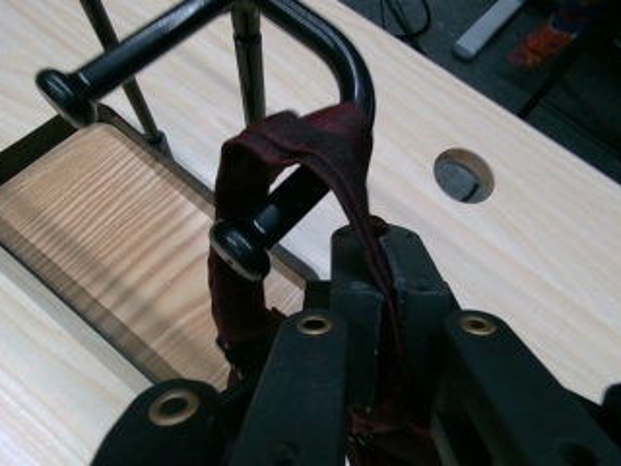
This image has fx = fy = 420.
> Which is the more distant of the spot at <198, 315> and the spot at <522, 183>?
the spot at <522, 183>
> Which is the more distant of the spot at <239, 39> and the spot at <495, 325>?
the spot at <239, 39>
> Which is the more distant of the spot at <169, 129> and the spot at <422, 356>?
the spot at <169, 129>
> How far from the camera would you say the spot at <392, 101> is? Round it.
approximately 0.34 m
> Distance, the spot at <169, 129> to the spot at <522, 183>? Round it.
approximately 0.27 m
